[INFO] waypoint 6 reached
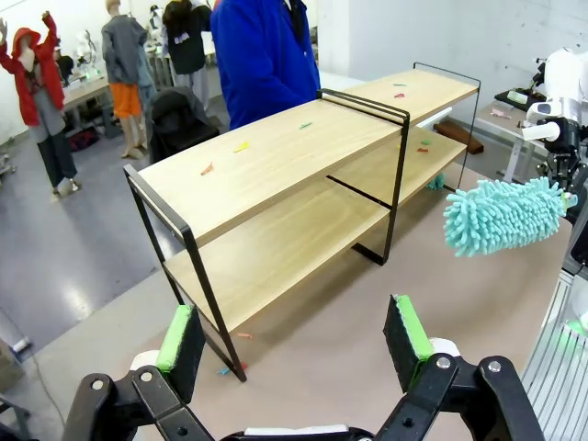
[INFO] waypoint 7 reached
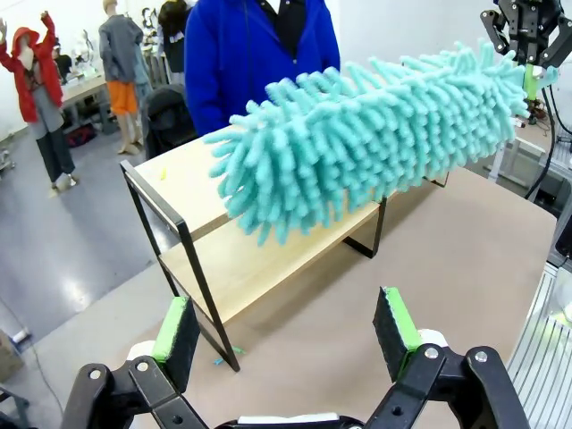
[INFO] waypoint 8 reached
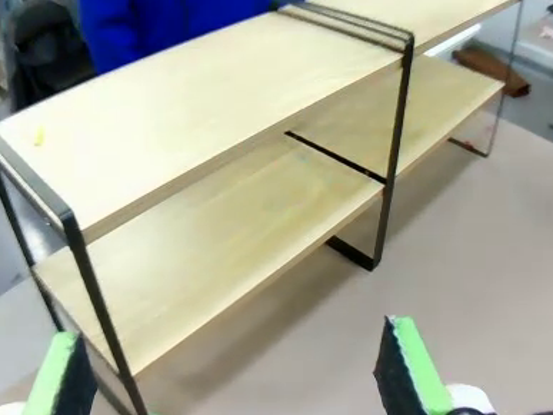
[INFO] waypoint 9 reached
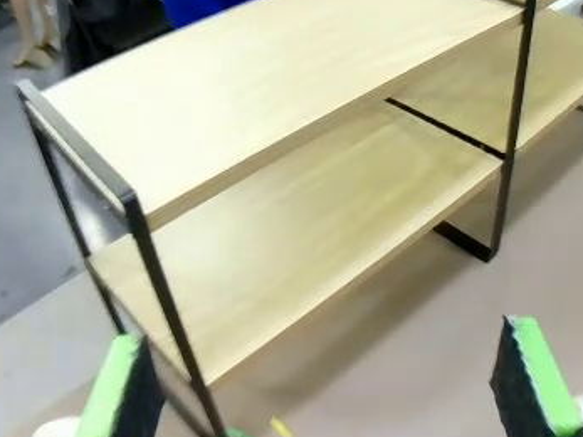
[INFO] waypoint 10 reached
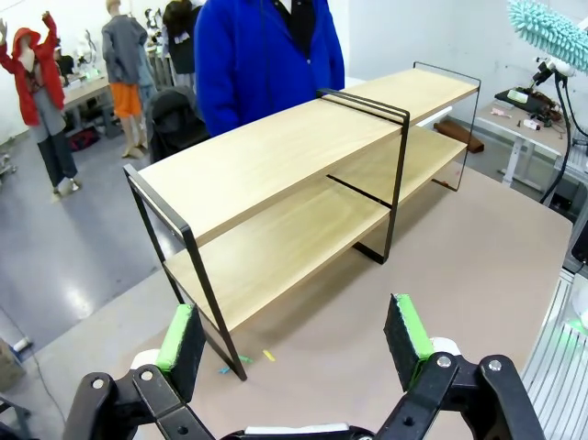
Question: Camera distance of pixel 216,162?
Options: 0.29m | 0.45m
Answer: 0.45m

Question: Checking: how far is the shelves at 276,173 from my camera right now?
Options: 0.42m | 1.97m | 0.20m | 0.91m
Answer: 0.42m

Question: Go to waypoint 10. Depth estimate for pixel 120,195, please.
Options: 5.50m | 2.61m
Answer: 2.61m

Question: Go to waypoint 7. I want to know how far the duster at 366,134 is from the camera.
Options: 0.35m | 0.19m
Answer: 0.19m

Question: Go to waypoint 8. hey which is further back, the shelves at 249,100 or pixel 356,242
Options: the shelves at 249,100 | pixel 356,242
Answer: pixel 356,242

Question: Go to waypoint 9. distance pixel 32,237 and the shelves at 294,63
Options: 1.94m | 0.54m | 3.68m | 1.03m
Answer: 1.94m

